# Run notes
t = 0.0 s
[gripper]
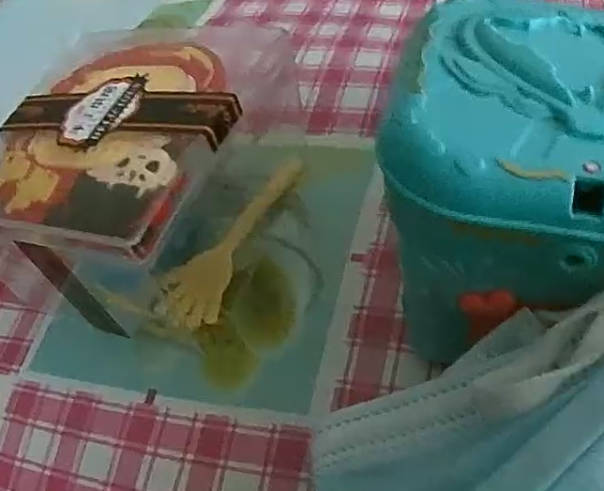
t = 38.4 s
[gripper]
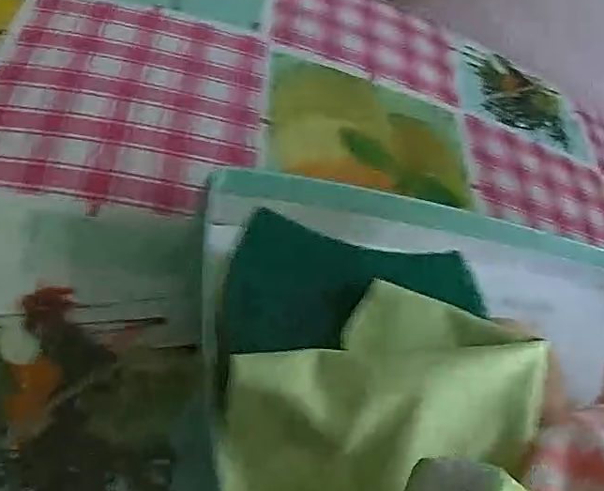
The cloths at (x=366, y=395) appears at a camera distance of one hundred fifty-six millimetres.
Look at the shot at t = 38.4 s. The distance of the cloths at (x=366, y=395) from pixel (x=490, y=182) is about one hundred ninety-three millimetres.
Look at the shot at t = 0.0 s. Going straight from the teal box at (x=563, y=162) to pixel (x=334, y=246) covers one hundred fourteen millimetres.
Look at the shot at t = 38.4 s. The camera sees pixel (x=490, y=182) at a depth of three hundred ten millimetres.
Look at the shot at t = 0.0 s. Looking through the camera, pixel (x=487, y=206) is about one hundred one millimetres away.
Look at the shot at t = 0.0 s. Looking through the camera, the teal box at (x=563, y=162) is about ninety-eight millimetres away.
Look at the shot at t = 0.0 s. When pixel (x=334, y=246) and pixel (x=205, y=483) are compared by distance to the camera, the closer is pixel (x=205, y=483).
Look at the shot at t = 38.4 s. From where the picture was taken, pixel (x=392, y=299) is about one hundred eighty-three millimetres away.
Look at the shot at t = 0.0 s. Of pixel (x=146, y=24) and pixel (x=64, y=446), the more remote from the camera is pixel (x=146, y=24).
